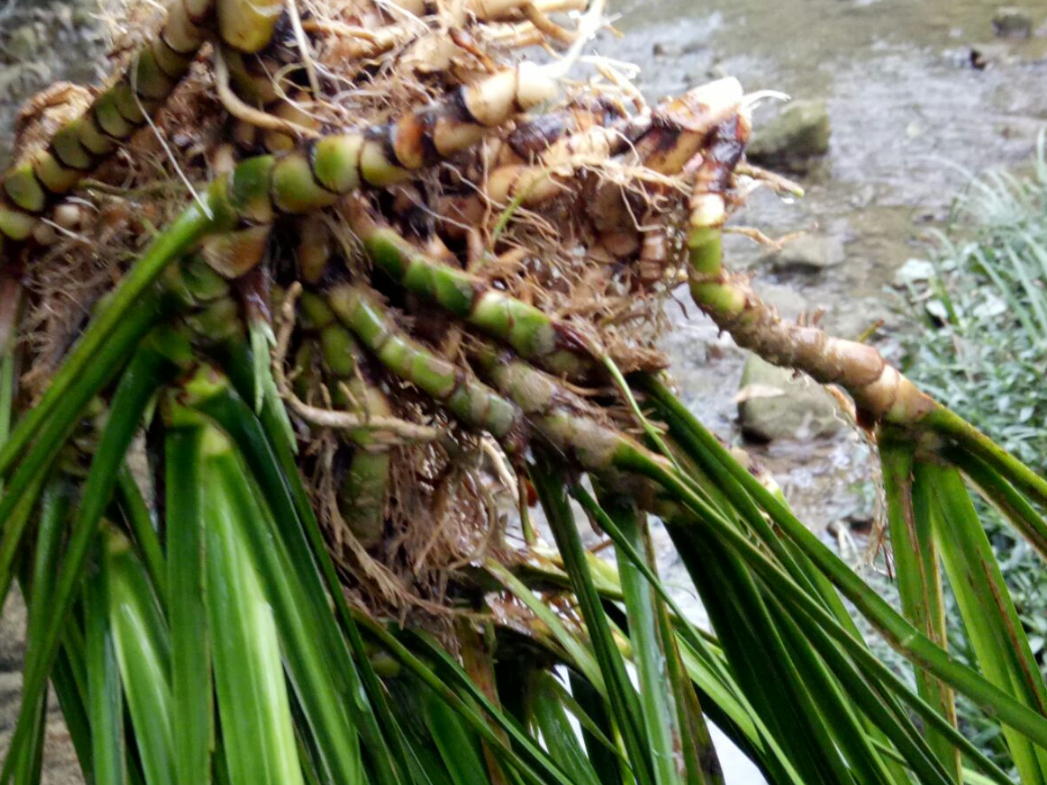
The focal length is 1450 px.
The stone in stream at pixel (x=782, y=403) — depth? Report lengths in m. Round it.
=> 1.4 m
